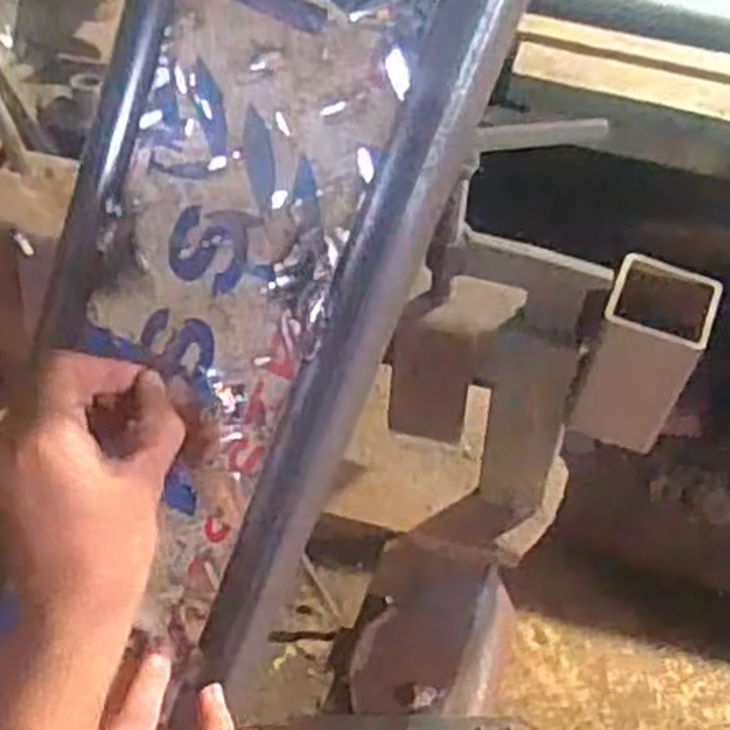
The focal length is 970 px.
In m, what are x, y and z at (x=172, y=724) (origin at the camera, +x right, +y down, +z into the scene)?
(-0.093, 0.176, 0.454)

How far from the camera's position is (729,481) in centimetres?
168.0

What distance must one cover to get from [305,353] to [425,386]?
0.771 feet

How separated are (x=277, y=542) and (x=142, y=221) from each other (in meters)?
0.151

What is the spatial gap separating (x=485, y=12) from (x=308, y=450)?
0.189 m

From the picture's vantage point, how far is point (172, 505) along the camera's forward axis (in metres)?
0.438

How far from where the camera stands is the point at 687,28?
124.9 centimetres

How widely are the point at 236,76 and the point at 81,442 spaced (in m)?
0.156

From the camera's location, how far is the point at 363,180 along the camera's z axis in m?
0.403

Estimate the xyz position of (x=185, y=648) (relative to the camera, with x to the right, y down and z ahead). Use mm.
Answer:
(-85, 137, 451)

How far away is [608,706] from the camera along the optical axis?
1.483m

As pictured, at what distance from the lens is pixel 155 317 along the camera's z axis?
1.412ft

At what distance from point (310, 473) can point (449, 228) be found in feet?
0.674

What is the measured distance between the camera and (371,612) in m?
0.656

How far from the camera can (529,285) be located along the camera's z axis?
23.46 inches

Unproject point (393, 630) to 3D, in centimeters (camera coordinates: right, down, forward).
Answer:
(2.0, 18.4, 64.3)

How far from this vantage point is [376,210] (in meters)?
0.407
